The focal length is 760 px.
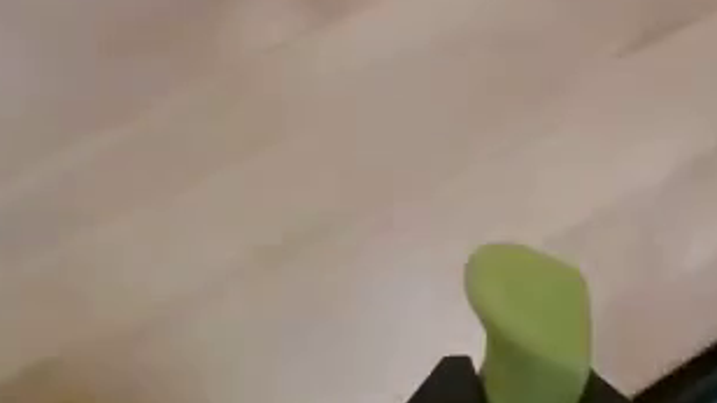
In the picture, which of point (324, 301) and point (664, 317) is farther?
point (664, 317)

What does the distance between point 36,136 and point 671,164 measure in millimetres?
195

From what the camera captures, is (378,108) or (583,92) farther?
(583,92)

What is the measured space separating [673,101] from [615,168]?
0.097 ft

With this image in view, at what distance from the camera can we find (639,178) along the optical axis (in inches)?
9.85

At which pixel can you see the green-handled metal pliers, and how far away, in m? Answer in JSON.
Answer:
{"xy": [524, 373], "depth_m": 0.085}

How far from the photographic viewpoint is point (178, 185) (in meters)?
0.194

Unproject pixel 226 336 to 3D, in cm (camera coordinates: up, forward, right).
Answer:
(-3.8, 21.3, -3.6)

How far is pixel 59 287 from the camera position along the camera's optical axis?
192 mm

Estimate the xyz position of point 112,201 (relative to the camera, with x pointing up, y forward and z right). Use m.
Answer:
(0.000, 0.189, -0.059)

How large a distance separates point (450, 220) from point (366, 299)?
35 millimetres

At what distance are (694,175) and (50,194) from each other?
206 millimetres

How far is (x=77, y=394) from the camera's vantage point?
0.203 meters

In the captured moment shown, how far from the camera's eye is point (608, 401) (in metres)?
0.086

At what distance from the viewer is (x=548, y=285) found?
95 mm

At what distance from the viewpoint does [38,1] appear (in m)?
0.170

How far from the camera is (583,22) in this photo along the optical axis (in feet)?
0.724
